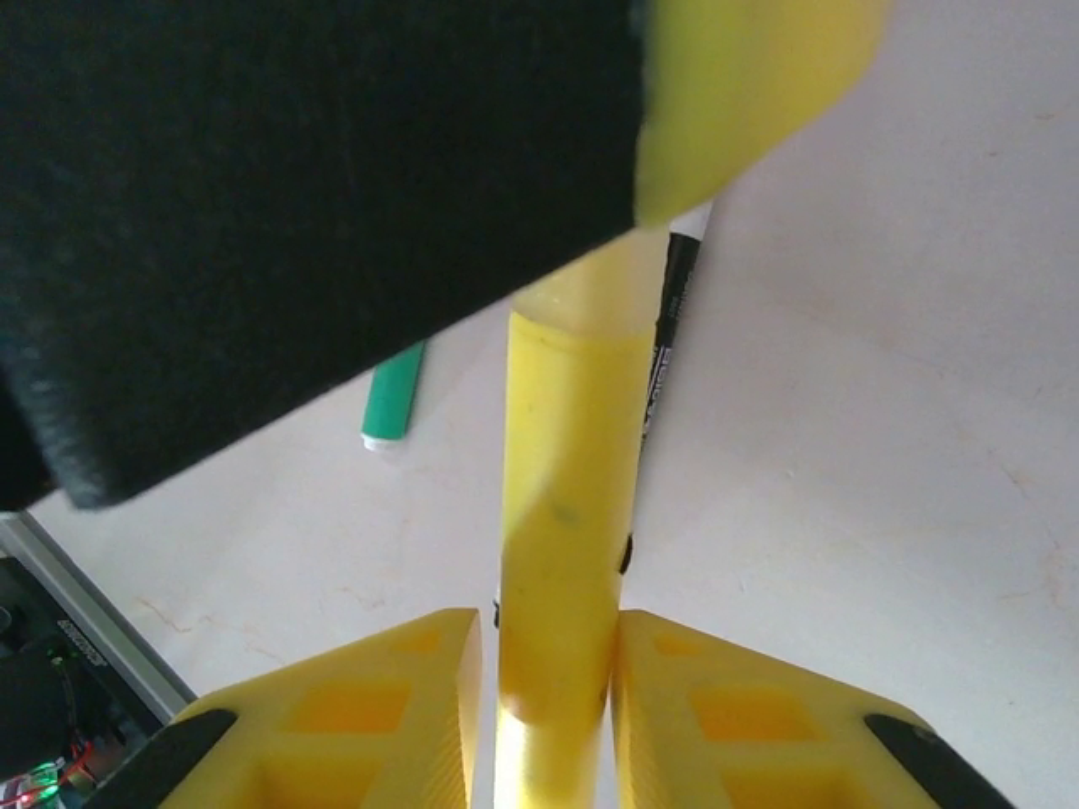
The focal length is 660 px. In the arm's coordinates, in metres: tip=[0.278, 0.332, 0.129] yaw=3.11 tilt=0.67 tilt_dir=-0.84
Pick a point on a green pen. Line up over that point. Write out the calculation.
Green pen: at (388, 413)
Where the gripper would land: (545, 641)
Offset right in the image ~ -0.121 m
Offset up in the image ~ 0.030 m
Image right, in the arm's axes = (cos(yaw), sin(yaw)) = (cos(3.11), sin(3.11)) = (-1.000, 0.032)
Image up, in the arm's axes = (-sin(yaw), cos(yaw)) = (-0.032, -1.000)
Move = offset right * image right + offset up * image up = -0.121 * (-1.000, 0.032) + 0.030 * (-0.032, -1.000) = (0.120, -0.034) m
New position = tip + move = (0.278, 0.332) + (0.120, -0.034) = (0.398, 0.298) m
Length of the move = sqrt(0.120**2 + (-0.034)**2) = 0.125 m
Lined up to begin with (within 0.02 m)? 0.125 >= 0.02, so no
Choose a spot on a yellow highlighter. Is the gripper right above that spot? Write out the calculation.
Yellow highlighter: at (582, 324)
Where the gripper would land: (545, 641)
Offset right in the image ~ 0.017 m
Offset up in the image ~ 0.042 m
Image right, in the arm's axes = (cos(yaw), sin(yaw)) = (cos(3.11), sin(3.11)) = (-1.000, 0.032)
Image up, in the arm's axes = (-sin(yaw), cos(yaw)) = (-0.032, -1.000)
Move = offset right * image right + offset up * image up = 0.017 * (-1.000, 0.032) + 0.042 * (-0.032, -1.000) = (-0.018, -0.041) m
New position = tip + move = (0.278, 0.332) + (-0.018, -0.041) = (0.260, 0.291) m
Length of the move = sqrt((-0.018)**2 + (-0.041)**2) = 0.045 m
Lined up (within 0.02 m)? 0.045 >= 0.02, so no
